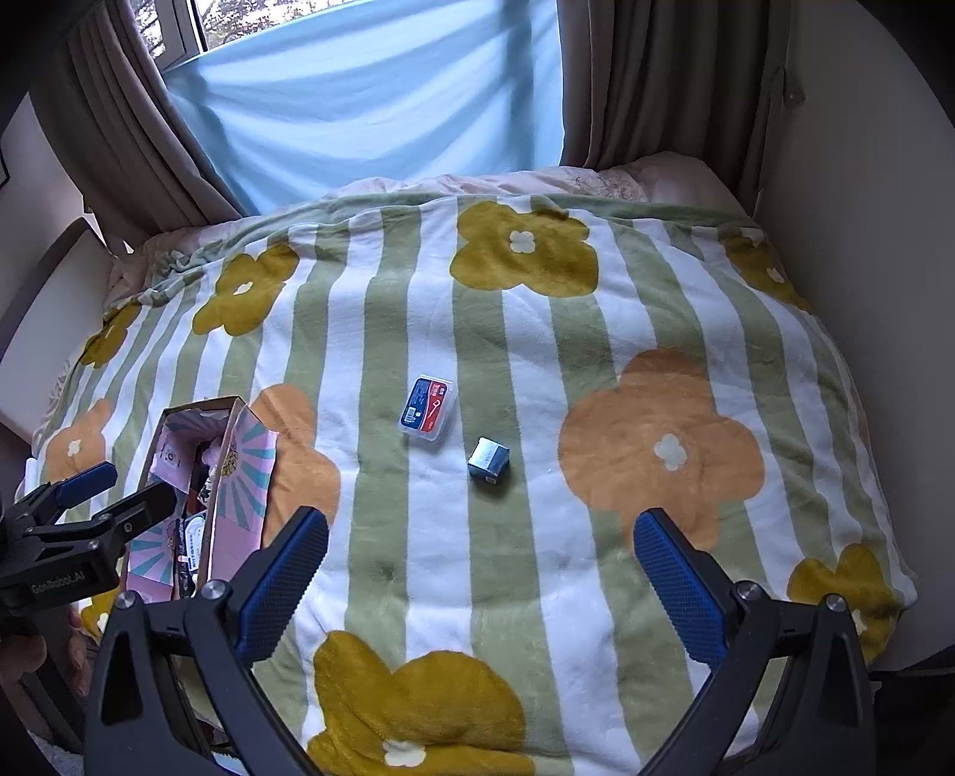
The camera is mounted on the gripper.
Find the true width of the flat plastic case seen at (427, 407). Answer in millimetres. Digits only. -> 57
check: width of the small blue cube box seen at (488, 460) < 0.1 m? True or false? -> True.
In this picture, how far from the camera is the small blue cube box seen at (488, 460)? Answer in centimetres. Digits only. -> 41.2
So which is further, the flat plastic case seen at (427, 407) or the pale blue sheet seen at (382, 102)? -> pale blue sheet
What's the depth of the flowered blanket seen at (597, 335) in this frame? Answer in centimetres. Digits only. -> 46.6
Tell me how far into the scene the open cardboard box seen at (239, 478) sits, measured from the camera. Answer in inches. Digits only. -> 14.7
